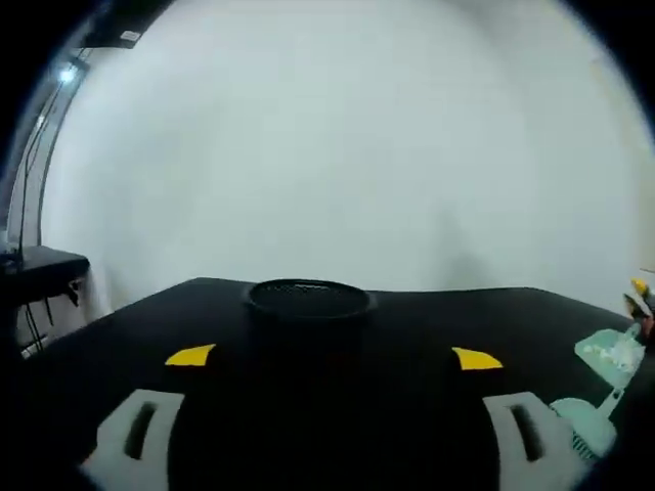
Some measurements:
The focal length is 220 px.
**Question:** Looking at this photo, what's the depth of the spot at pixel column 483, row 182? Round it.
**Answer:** 22 inches

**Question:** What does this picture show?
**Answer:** It shows a gripper's view of a black table with a round black basket on it, in front of a whitish wall.

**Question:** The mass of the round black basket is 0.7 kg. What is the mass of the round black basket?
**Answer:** The basket's mass is 0.7 kg.

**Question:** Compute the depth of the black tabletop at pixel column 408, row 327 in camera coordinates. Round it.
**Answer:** 12 inches

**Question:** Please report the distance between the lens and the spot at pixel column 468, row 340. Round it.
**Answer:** 10 inches

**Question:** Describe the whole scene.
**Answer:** A dark tabletop stands in front of a plain pale wall, with a round black basket near its far edge. Two pale gripper parts and two yellow pieces appear on the left and right in the foreground. Some pale green items, which look like a small dustpan and brush, are at the right, and another dark surface with cables is at the left.

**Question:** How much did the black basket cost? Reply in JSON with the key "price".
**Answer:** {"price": "can't tell from the photo"}

